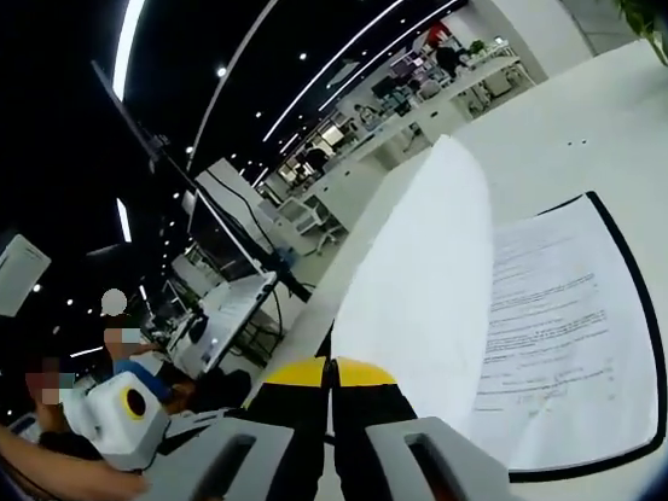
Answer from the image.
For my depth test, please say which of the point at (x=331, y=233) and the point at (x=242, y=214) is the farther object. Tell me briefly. The more distant is the point at (x=242, y=214).
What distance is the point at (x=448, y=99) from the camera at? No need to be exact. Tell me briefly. Approximately 1.8 m.
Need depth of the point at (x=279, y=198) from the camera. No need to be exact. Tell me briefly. About 5.4 m from the camera.
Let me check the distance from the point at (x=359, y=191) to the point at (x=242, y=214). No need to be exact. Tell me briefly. I get 2.6 m.
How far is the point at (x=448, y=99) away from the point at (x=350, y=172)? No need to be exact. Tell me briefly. roughly 1.3 m
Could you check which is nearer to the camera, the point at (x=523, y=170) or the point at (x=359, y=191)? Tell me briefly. The closer one is the point at (x=523, y=170).
